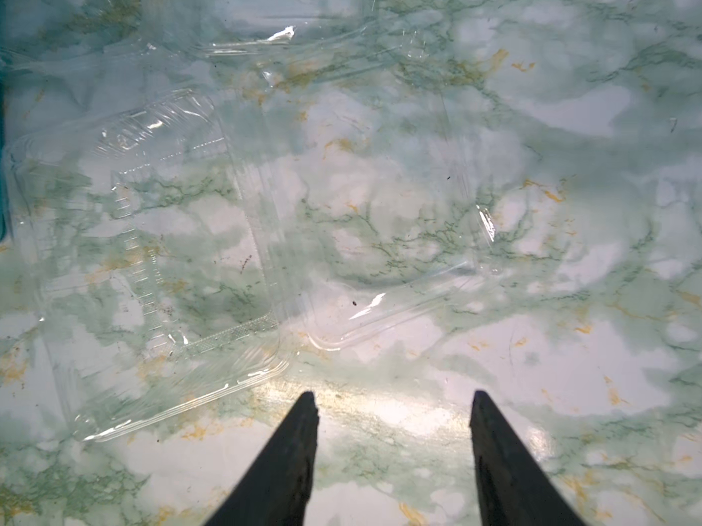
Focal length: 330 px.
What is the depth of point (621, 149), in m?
0.21
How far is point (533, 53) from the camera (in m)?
0.22
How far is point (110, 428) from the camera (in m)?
0.26
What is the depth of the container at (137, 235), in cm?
23.9
